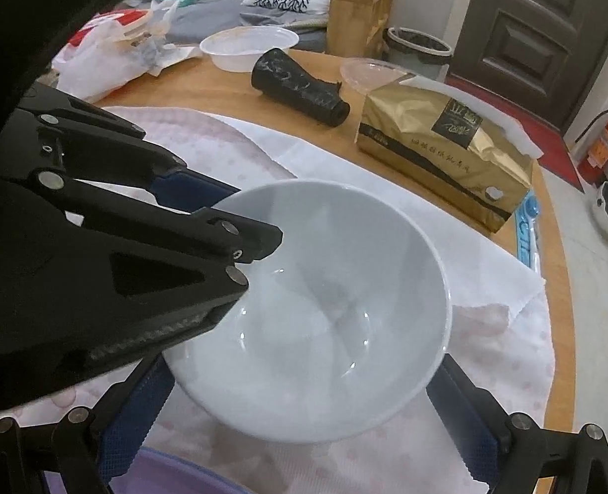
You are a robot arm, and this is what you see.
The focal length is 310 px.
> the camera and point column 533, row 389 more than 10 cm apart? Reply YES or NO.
YES
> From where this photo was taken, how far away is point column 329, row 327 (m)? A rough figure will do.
0.15
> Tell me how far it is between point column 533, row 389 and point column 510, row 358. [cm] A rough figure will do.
3
